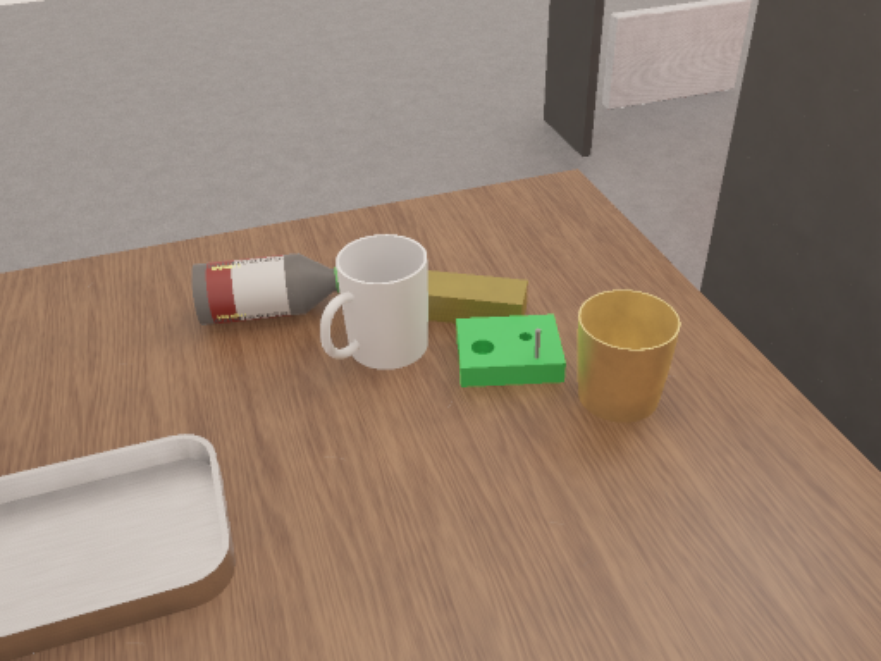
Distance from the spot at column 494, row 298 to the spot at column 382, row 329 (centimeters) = 13.8 cm
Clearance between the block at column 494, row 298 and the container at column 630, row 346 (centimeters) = 9.4 cm
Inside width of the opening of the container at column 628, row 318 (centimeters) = 8.8 cm
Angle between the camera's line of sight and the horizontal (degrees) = 38°
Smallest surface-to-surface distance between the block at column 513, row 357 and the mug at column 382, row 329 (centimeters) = 3.0 cm
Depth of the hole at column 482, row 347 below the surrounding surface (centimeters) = 1.6 cm
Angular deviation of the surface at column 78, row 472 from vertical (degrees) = 1°
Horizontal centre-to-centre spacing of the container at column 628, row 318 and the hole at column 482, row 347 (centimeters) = 14.0 cm
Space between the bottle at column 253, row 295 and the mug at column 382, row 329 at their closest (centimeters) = 3.3 cm
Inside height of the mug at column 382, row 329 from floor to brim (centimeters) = 10.6 cm
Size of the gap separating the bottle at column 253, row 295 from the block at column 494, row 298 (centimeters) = 7.2 cm
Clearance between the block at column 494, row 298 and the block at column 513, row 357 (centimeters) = 0.6 cm
